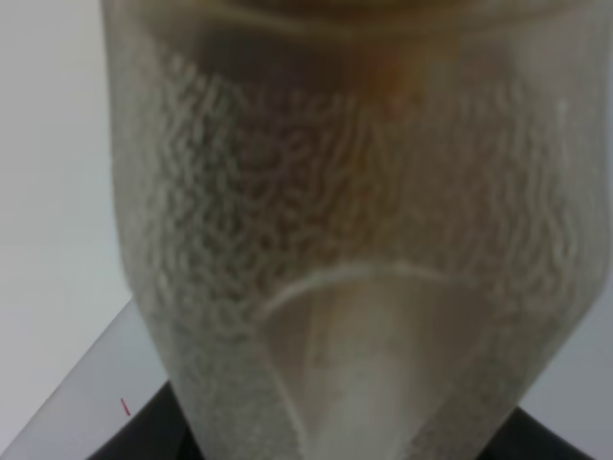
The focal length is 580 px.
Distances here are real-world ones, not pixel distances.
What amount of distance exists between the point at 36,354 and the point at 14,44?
0.194m

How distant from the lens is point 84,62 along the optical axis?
0.213m

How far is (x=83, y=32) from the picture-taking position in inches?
8.04

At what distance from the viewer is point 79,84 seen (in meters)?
0.218

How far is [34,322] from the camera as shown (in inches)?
12.00

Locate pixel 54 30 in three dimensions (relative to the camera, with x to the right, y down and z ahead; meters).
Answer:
(-0.084, -0.067, 0.196)

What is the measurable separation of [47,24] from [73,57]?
1.7 centimetres

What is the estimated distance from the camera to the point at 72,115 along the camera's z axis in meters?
0.226

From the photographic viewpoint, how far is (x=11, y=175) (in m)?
0.225

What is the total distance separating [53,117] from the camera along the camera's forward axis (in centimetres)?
22.0

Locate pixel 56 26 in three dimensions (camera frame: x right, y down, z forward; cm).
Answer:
(-8.4, -6.8, 19.5)

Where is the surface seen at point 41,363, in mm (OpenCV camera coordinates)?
(-151, 75, 333)

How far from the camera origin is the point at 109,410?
16.83 inches

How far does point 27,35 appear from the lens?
0.190 m
